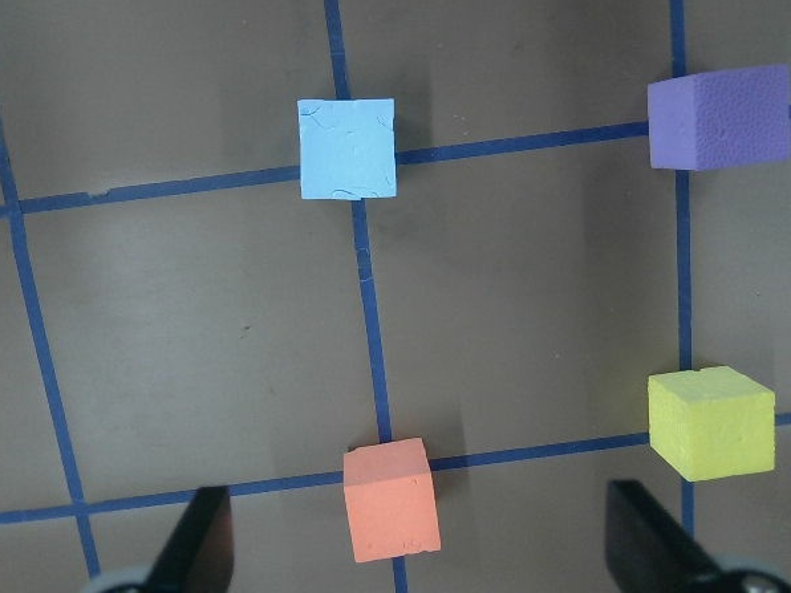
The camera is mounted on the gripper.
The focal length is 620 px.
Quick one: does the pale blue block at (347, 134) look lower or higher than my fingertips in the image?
higher

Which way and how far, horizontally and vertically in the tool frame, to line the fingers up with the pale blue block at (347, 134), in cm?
left: 2.6 centimeters; up: 11.9 centimeters

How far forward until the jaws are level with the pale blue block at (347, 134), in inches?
around 9.2 inches

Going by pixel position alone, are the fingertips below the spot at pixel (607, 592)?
no

